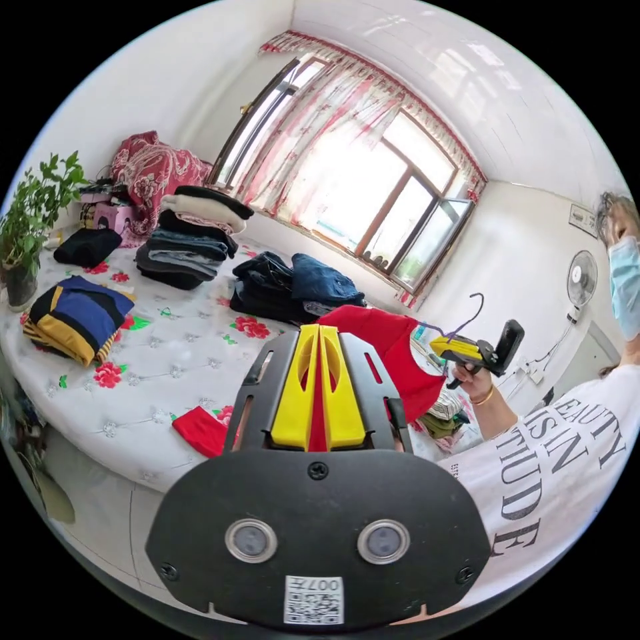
Of the spot at pixel 237,417 and the spot at pixel 287,490, the more remote from the camera is the spot at pixel 237,417.
The vector from the spot at pixel 287,490 to the spot at pixel 406,475 has a length of 3.6 cm.
The spot at pixel 406,475 is at a depth of 4.3 cm.
Measured point to point, the spot at pixel 237,417 and the spot at pixel 363,385 are 5.5 cm apart.
From the lens, the spot at pixel 363,385 is about 8.0 cm away.
The spot at pixel 292,405 appears at a camera distance of 7.2 cm.
The spot at pixel 357,418 is at a depth of 6.8 cm.
